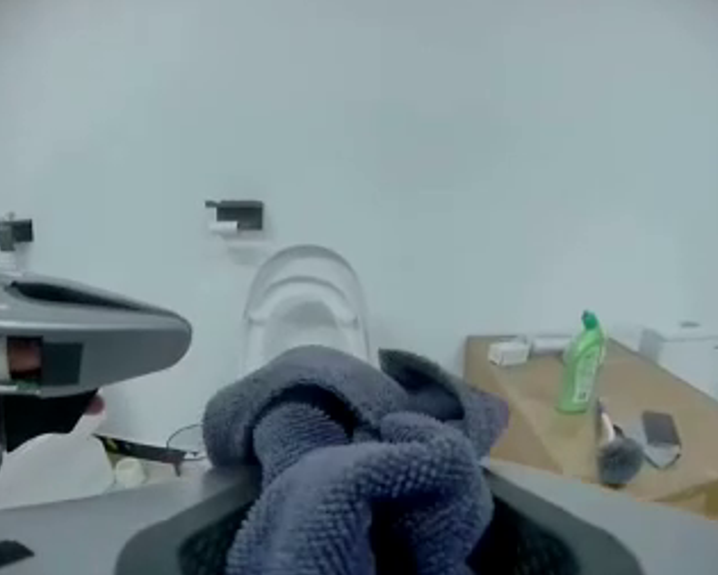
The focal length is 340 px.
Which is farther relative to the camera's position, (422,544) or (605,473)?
(605,473)

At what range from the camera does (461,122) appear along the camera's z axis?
3.329ft

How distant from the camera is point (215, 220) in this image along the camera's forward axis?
1.08 metres

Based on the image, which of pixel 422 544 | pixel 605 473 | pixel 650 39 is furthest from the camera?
pixel 650 39

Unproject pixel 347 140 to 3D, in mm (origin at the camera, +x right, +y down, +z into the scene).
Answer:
(-40, -468, 1056)

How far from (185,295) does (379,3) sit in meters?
1.21

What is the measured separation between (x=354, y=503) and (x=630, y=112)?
4.782 ft

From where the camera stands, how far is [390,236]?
110.2 cm

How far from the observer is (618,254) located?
1.04 m

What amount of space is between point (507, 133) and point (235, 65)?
0.94 m

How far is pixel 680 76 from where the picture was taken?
889 mm

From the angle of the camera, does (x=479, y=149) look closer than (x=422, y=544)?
No

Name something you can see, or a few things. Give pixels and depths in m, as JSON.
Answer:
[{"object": "cloth", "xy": [336, 523], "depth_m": 0.068}]

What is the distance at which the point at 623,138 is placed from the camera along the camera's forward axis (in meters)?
0.97

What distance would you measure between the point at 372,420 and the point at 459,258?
1.06 metres

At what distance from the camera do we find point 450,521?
7.3 centimetres

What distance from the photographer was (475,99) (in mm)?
996

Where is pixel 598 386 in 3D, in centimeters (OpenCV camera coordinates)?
(61.8, 26.0, 76.6)
